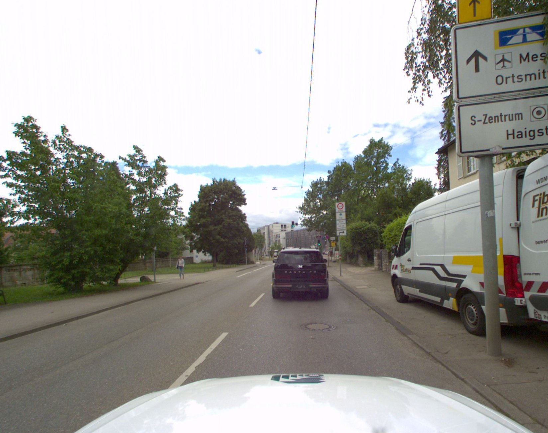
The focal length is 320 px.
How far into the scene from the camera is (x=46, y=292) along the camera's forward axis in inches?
640

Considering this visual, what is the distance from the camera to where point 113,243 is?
638 inches

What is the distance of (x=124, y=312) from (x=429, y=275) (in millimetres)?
8718

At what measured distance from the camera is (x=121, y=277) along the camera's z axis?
62.1ft

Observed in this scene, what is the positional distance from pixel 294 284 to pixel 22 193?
39.9ft

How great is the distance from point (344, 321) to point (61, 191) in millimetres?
13490

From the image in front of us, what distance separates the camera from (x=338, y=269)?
1023 inches

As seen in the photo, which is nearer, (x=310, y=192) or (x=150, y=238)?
(x=150, y=238)

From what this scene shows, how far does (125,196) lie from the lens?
1865cm

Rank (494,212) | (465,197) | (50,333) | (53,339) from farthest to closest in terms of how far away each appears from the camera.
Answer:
(50,333)
(53,339)
(465,197)
(494,212)

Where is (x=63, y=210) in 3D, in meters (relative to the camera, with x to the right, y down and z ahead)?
(-8.78, -0.18, 14.21)

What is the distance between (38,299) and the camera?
13664 millimetres

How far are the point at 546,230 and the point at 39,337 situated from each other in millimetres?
10129

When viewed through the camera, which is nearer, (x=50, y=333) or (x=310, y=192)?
(x=50, y=333)

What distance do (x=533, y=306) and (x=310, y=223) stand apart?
139 feet

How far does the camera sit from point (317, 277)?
964 cm

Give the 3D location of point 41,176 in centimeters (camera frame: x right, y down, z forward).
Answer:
(-961, -155, 1429)

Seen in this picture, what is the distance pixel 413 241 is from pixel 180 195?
13.2 m

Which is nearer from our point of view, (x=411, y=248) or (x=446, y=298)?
(x=446, y=298)

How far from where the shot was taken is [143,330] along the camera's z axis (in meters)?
6.70

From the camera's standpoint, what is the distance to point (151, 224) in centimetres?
1957

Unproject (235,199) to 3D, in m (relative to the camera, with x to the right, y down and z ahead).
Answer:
(-4.81, -2.02, 42.14)

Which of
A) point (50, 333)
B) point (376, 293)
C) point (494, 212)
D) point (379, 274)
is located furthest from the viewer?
point (379, 274)
